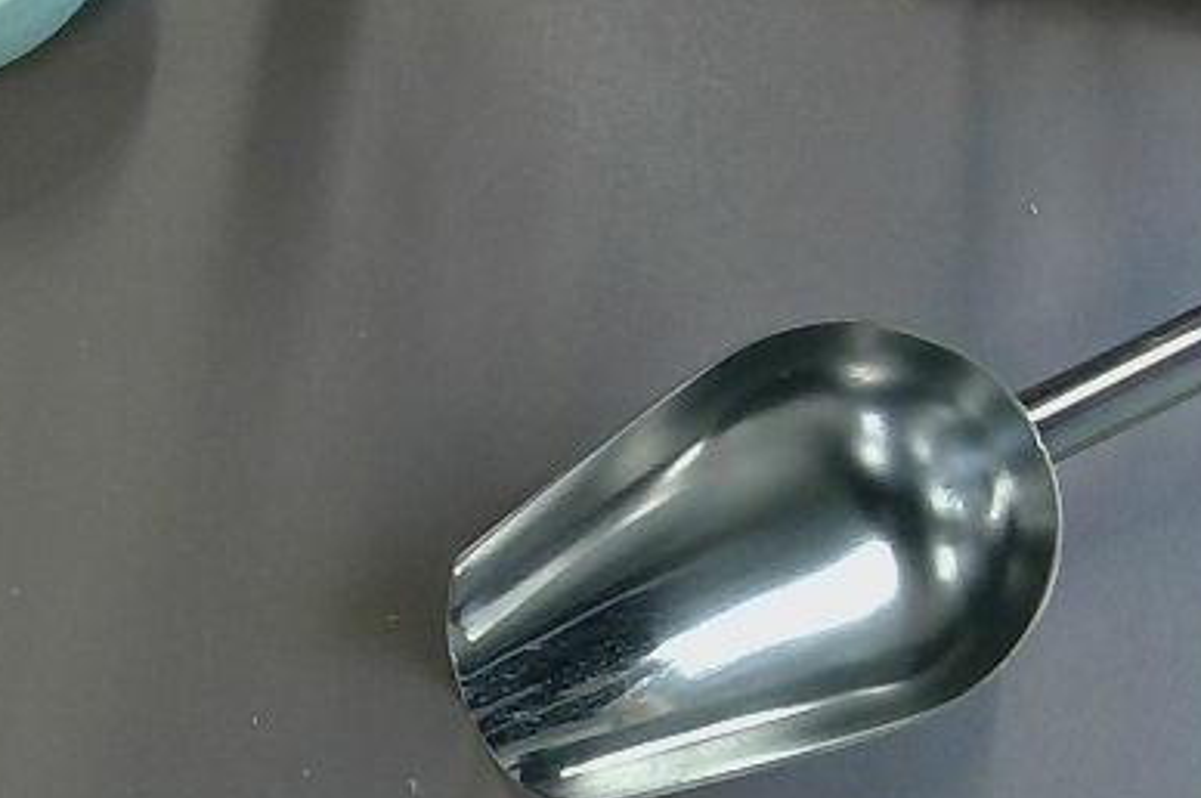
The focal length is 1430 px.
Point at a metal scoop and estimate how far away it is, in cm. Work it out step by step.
Position in the image: (812, 545)
Edges: (897, 331), (998, 666)
Span in the image = √((998 − 897)² + (666 − 331)²) = 350 px
Physical span ≈ 8.1 cm
Distance = focal length × physical span ÷ span in the image = 1430 × 8.1 ÷ 350 = 33.1 cm
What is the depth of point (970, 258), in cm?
38.2
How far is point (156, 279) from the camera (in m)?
0.387
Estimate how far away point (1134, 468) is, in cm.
37.0
